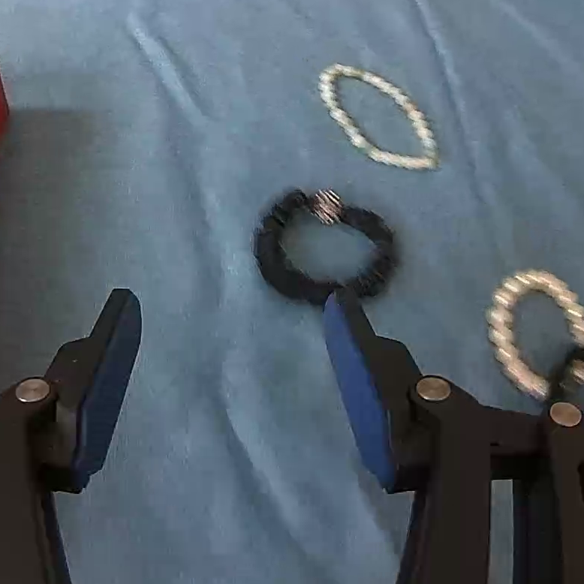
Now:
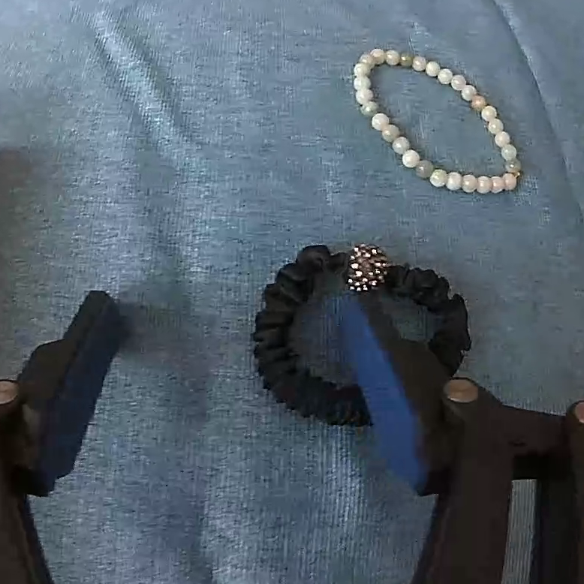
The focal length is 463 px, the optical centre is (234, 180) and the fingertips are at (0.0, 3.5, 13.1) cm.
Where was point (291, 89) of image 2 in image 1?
[276, 86]
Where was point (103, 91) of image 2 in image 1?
[137, 75]
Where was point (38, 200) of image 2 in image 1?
[91, 151]
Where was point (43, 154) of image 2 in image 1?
[92, 118]
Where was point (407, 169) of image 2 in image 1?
[356, 147]
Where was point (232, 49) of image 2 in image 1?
[233, 53]
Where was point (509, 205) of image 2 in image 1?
[426, 178]
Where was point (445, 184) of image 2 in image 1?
[381, 160]
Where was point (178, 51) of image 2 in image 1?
[193, 50]
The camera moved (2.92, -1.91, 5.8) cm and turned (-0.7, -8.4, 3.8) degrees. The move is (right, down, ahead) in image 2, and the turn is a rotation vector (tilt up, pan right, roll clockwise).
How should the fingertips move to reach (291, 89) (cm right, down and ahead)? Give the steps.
In image 1: (276, 86)
Lens distortion: small
With the camera's turn undone = (276, 86) rotated by (0.7, 8.4, -3.8) degrees = (339, 73)
Parallax in x = 339 − 291 = 48 px
Pixels from centre = 339 − 234 = 105 px
Depth = (focal length × move right − pixels from centre × move ahead) ÷ parallax = (463 × 2.92 − 105 × 5.8) ÷ 48 = (1351.96 − 609) ÷ 48 = 742.96 ÷ 48 = 15.5 cm
Right of the camera = (x − centre x) × depth ÷ focal length = (291 − 234) × 15.5 ÷ 463 = 1.9 cm
Down from the camera = (y − centre y) × depth ÷ focal length = (89 − 180) × 15.5 ÷ 463 = -3.0 cm
Offset = (right, down, depth) − fingertips = (1.9, -3.0, 15.5) − (0.0, 3.5, 13.1) = (1.9, -6.5, 2.4) cm
Would closing now pinch that exact spot? no
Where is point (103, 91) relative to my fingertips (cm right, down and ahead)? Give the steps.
In image 1: (137, 75)
Lens distortion: small
With the camera's turn undone = (137, 75) rotated by (0.7, 8.4, -3.8) degrees = (199, 76)
Parallax in x = 199 − 103 = 96 px
Pixels from centre = 199 − 234 = -35 px
Depth = (focal length × move right − pixels from centre × move ahead) ÷ parallax = (463 × 2.92 − (-35) × 5.8) ÷ 96 = (1351.96 − (-203)) ÷ 96 = 1554.96 ÷ 96 = 16.2 cm
Right of the camera ≈ -4.8 cm
Down from the camera ≈ -3.3 cm
Offset = (right, down, depth) − fingertips = (-4.8, -3.3, 16.2) − (0.0, 3.5, 13.1) = (-4.8, -6.8, 3.1) cm
Would closing now pinch that exact spot? no
